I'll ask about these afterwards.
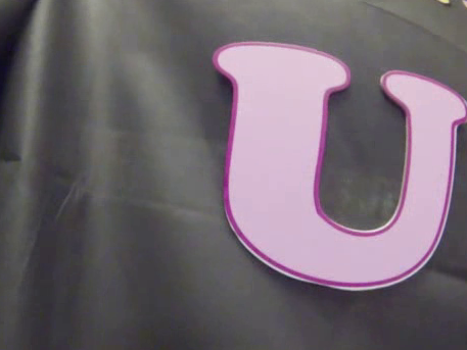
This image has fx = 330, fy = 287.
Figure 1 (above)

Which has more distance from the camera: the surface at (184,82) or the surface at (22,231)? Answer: The surface at (184,82).
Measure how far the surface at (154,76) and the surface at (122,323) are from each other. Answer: 13.2 inches.
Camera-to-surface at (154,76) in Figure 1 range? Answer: 14.7 inches.
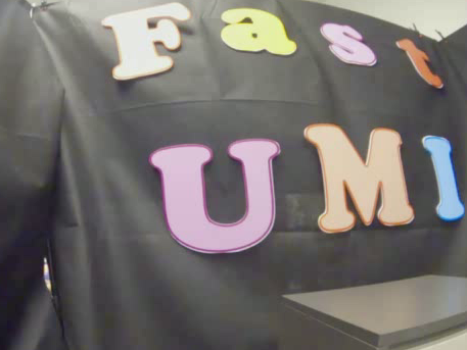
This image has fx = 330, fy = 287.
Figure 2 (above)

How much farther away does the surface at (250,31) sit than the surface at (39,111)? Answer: 5.2 inches.
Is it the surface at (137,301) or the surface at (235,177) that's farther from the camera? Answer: The surface at (235,177).
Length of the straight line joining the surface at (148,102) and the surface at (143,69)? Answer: 2.8 inches.
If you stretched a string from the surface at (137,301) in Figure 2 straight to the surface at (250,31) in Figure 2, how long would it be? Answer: 22.7 inches.
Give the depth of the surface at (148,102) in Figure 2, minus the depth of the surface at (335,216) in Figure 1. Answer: 6.1 inches.
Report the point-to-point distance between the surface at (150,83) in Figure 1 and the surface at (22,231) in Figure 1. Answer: 9.4 inches.
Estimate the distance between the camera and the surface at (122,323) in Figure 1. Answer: 13.0 inches.
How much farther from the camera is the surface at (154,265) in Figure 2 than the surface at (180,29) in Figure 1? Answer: 4.0 inches.
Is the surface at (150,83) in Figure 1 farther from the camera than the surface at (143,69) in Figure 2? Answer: No.
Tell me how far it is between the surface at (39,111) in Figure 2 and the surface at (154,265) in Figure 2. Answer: 13.0 inches.
